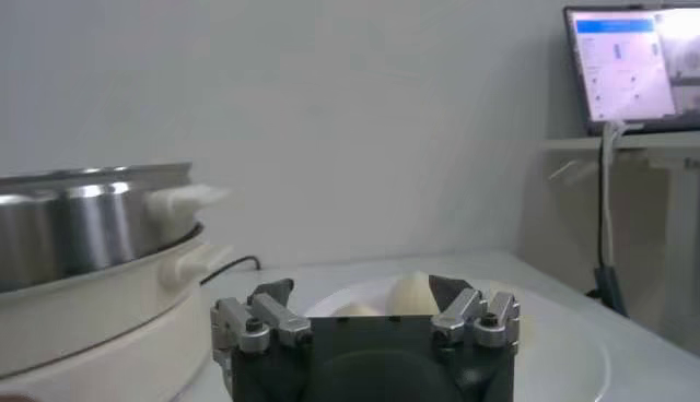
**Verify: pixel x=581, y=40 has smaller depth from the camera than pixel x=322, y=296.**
nope

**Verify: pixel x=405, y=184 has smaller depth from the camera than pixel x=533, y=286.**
nope

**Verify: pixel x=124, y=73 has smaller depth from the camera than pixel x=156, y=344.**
nope

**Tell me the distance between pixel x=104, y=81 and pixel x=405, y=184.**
~0.609 m

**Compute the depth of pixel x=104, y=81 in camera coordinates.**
0.664 m, roughly.

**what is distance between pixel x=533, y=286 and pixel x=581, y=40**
About 0.519 m apart.

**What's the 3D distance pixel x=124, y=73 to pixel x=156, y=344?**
Best guess: 0.565 m.

